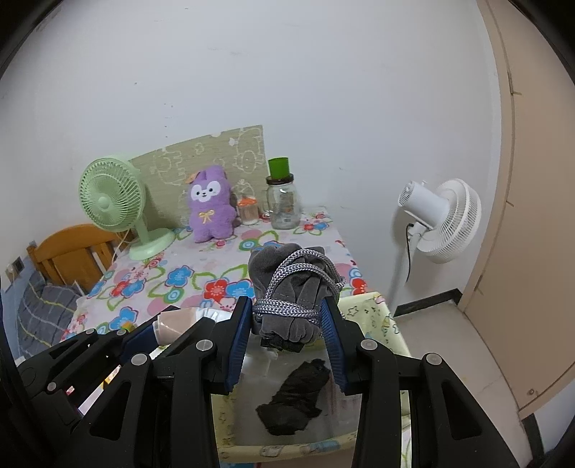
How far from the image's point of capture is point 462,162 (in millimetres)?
641

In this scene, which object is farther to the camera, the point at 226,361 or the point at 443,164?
the point at 443,164

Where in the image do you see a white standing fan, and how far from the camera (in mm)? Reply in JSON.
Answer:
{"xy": [442, 219], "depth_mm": 548}

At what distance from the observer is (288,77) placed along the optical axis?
1.649 feet

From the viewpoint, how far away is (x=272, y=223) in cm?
60.6

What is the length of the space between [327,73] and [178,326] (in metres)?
0.701

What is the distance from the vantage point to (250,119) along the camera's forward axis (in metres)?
0.566

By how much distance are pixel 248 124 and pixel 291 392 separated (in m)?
0.646

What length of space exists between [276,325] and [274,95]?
0.640 meters

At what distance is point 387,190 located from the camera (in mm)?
708

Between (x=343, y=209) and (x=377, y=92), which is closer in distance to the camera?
(x=377, y=92)

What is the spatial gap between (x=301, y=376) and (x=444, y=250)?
0.548 meters

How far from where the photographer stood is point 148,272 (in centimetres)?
50.1

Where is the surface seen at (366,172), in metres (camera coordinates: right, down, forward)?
(0.266, -0.246, 0.672)

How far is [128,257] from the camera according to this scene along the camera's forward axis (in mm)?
585

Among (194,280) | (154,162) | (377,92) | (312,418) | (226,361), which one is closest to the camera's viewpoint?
(226,361)

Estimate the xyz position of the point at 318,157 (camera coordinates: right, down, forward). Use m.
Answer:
(0.100, -0.276, 0.641)

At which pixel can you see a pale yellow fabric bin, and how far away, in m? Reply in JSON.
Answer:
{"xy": [377, 313], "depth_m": 0.225}

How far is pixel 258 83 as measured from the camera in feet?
1.668
